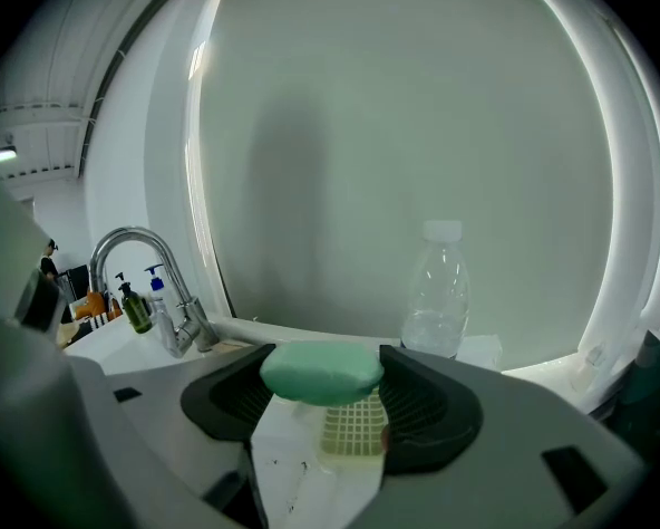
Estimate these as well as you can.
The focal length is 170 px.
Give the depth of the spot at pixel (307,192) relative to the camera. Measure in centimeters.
38.9 centimeters

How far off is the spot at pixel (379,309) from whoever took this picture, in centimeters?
43.2 centimeters

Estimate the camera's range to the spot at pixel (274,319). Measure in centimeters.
56.3 centimeters

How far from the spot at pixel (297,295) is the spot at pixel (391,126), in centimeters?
49.5 centimeters

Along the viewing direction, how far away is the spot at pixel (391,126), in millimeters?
295 millimeters

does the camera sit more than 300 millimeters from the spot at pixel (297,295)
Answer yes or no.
Yes

